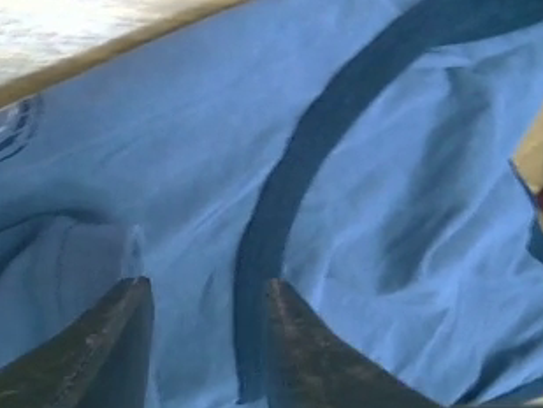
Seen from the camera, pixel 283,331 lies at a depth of 107 millimetres.
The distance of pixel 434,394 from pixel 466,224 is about 106 millimetres.
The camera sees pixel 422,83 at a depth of 268 millimetres.
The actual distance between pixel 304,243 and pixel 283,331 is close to 141 millimetres.
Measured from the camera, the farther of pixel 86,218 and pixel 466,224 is pixel 466,224.
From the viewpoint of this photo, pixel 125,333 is 109 millimetres away.
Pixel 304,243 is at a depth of 248 millimetres.
